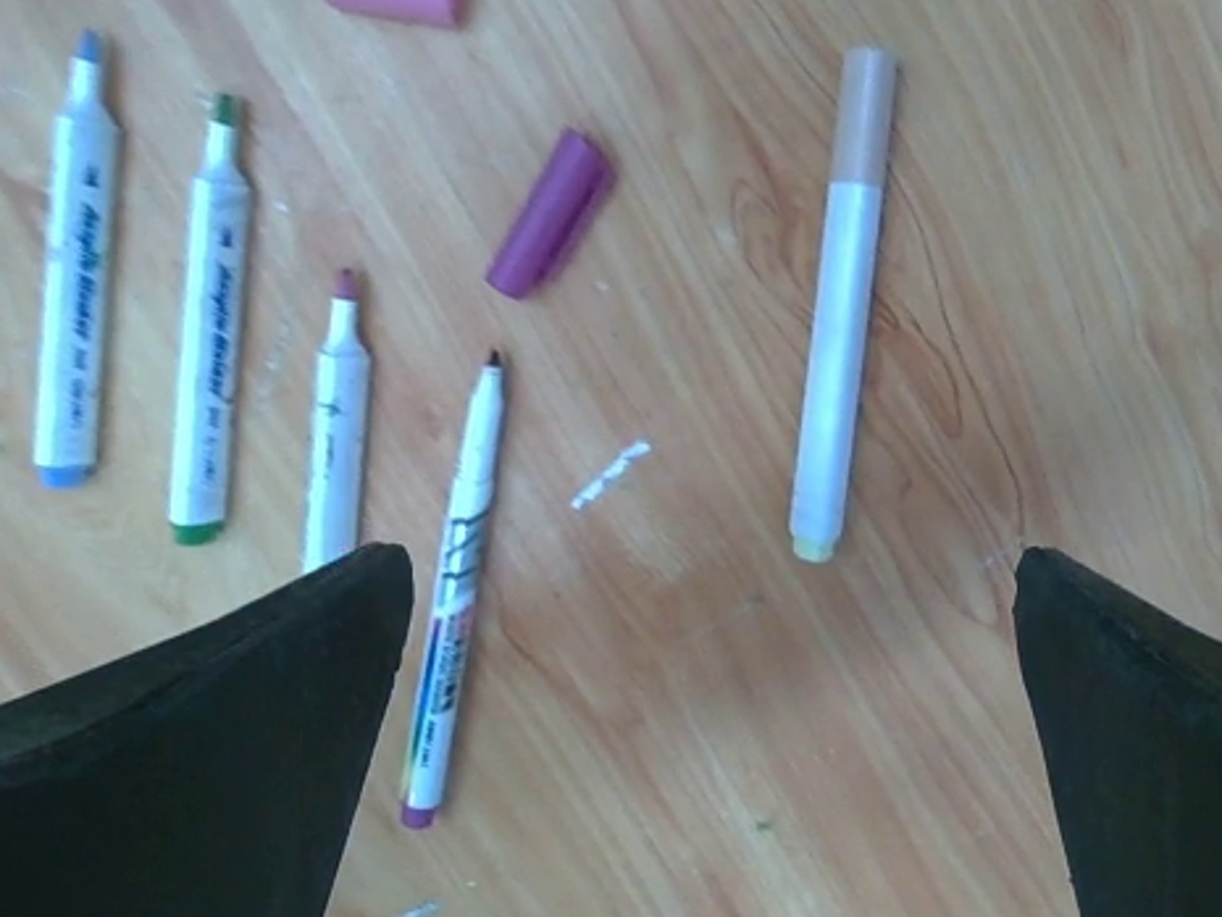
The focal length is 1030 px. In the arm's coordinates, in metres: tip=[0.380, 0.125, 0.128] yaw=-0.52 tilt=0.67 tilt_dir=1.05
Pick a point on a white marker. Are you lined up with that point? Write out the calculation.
White marker: at (868, 67)
Spot straight below the gripper: (725, 431)
Offset right in the image ≈ 0.033 m
Offset up in the image ≈ 0.087 m
Image right, in the arm's axes = (cos(yaw), sin(yaw)) = (cos(-0.52), sin(-0.52)) = (0.868, -0.497)
Image up, in the arm's axes = (-sin(yaw), cos(yaw)) = (0.497, 0.868)
Move = offset right · image right + offset up · image up = 0.033 · (0.868, -0.497) + 0.087 · (0.497, 0.868) = (0.072, 0.059) m
New position = tip + move = (0.380, 0.125) + (0.072, 0.059) = (0.452, 0.184) m
Distance to move = √(0.072² + 0.059²) = 0.093 m
Lined up (within 0.02 m)? 0.093 ≥ 0.02, so no
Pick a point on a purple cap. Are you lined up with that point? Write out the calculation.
Purple cap: at (576, 182)
Spot straight below the gripper: (725, 431)
Offset right in the image ≈ -0.035 m
Offset up in the image ≈ 0.061 m
Image right, in the arm's axes = (cos(yaw), sin(yaw)) = (cos(-0.52), sin(-0.52)) = (0.868, -0.497)
Image up, in the arm's axes = (-sin(yaw), cos(yaw)) = (0.497, 0.868)
Move = offset right · image right + offset up · image up = -0.035 · (0.868, -0.497) + 0.061 · (0.497, 0.868) = (0.000, 0.070) m
New position = tip + move = (0.380, 0.125) + (0.000, 0.070) = (0.380, 0.195) m
Distance to move = √(0.000² + 0.070²) = 0.070 m
Lined up (within 0.02 m)? 0.070 ≥ 0.02, so no
